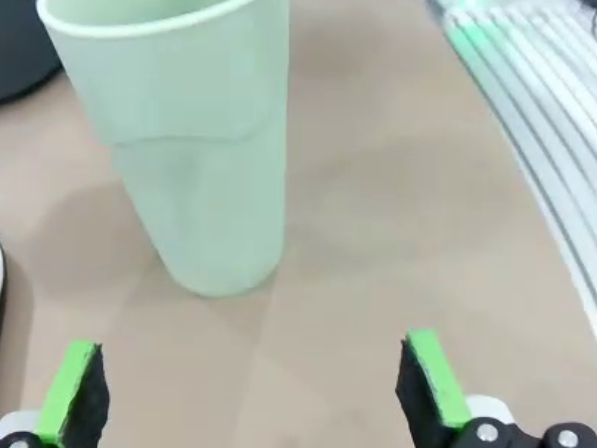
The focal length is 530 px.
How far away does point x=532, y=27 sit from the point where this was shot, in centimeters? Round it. Around 67 cm
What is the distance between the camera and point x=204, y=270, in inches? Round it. Around 10 in
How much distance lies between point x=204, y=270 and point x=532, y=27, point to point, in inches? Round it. Around 25 in
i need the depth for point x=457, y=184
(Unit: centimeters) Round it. Around 31 cm
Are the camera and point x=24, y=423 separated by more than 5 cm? Yes
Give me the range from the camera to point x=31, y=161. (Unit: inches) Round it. Around 13 in
